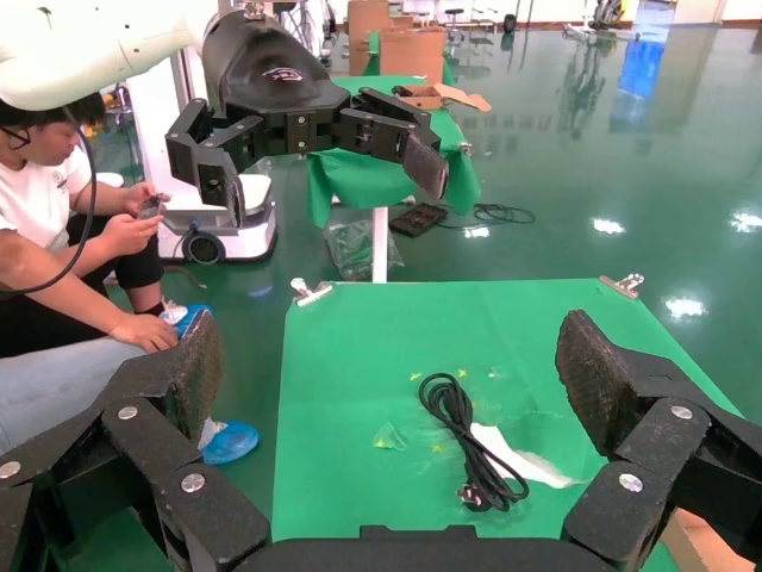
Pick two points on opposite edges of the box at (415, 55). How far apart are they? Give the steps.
True span: about 29.8 cm
Edge pixels: (380, 55), (443, 55)
Span in pixels = 443 - 380 = 63 px
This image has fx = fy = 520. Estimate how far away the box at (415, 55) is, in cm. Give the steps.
Depth = focal length * true span / span in pixels = 520 * 29.8 / 63 = 246.0 cm
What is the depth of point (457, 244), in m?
2.253
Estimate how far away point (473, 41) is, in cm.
489.4
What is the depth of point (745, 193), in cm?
262.5
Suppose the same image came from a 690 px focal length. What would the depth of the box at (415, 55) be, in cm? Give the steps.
Depth = focal length * true span / span in pixels = 690 * 29.8 / 63 = 326.4 cm
